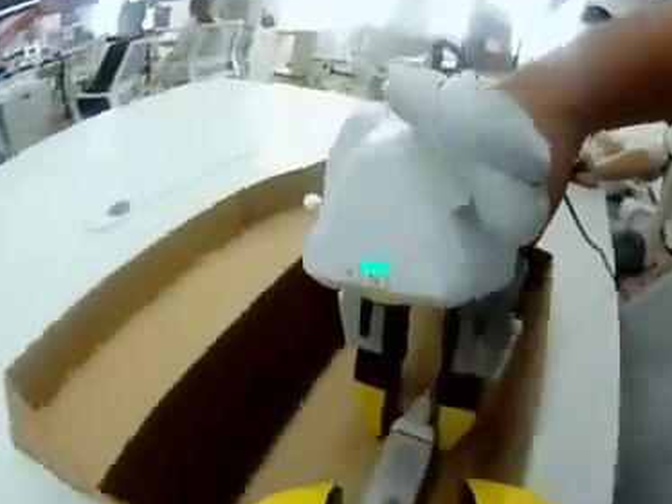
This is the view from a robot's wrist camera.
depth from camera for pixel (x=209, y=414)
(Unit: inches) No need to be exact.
Roughly 7 in.
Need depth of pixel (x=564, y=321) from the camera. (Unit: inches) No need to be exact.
Roughly 13 in.
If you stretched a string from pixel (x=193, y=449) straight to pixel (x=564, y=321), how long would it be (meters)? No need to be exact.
Roughly 0.35 m.
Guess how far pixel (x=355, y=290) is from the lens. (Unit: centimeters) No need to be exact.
Roughly 12 cm.
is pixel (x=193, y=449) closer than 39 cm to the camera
Yes.
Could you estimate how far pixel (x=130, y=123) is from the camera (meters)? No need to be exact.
Roughly 0.75 m.
